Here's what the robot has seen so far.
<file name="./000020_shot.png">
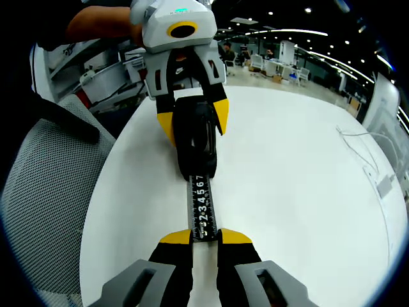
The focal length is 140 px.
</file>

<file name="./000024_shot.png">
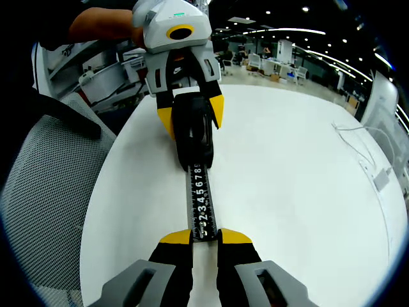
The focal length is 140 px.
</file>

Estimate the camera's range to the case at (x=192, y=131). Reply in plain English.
Its depth is about 147 millimetres.
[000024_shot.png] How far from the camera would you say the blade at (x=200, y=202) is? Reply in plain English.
Close to 135 millimetres.
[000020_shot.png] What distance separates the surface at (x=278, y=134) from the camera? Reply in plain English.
It's about 230 millimetres away.
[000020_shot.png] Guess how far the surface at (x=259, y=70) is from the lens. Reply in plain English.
Around 3205 millimetres.
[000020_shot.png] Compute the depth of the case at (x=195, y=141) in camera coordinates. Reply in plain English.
About 135 millimetres.
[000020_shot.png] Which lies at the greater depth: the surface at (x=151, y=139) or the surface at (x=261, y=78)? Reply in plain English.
It would be the surface at (x=261, y=78).
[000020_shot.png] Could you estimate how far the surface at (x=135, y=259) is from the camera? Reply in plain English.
Roughly 101 millimetres from the viewpoint.
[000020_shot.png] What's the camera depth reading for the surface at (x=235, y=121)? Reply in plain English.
259 millimetres or so.
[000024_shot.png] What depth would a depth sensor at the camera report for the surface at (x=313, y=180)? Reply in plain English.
Around 156 millimetres.
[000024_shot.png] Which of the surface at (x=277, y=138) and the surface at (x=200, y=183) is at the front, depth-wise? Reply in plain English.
Pretty sure it's the surface at (x=200, y=183).
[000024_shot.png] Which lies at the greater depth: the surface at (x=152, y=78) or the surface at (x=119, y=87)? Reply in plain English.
The surface at (x=119, y=87) is more distant.
